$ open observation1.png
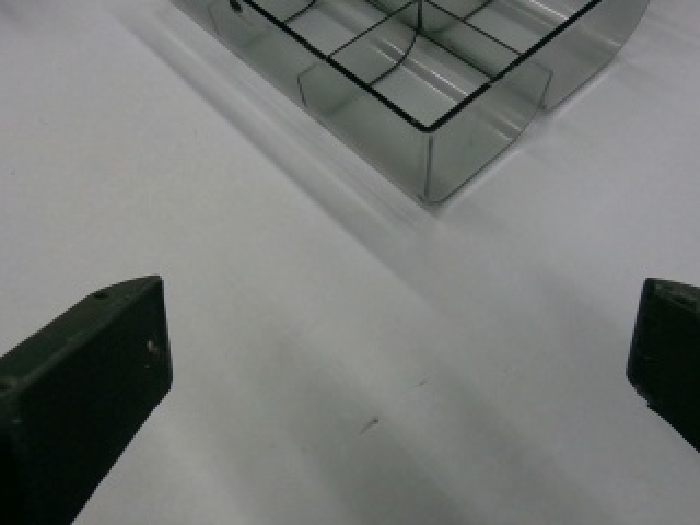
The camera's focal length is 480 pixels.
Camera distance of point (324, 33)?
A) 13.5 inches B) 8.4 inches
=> B
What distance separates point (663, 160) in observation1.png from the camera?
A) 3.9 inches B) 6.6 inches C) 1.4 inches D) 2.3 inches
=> B
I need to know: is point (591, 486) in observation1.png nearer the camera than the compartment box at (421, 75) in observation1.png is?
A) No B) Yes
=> B
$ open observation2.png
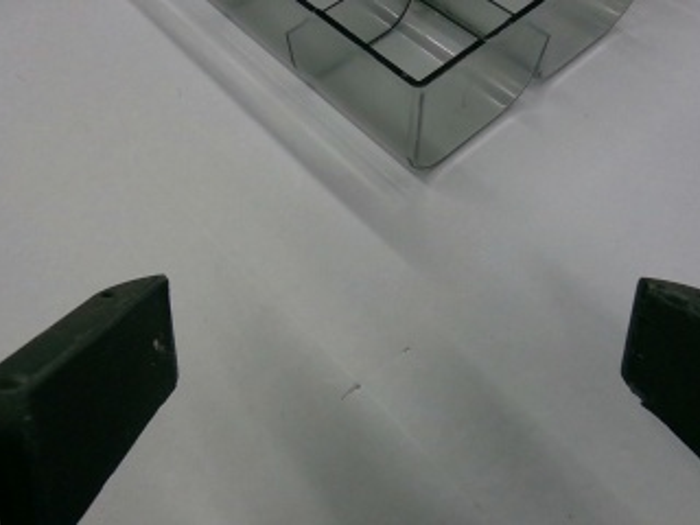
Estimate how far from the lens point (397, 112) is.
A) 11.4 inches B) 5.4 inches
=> B
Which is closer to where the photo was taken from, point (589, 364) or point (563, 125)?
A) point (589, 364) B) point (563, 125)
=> A
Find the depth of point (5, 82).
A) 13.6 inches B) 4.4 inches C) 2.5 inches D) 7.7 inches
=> D
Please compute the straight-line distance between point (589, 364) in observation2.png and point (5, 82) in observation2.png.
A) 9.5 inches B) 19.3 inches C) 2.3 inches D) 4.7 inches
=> A
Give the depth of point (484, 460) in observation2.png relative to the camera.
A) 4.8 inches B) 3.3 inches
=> A
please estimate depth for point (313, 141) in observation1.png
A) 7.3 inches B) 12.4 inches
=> A
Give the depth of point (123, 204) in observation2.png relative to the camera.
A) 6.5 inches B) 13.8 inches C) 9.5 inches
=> A
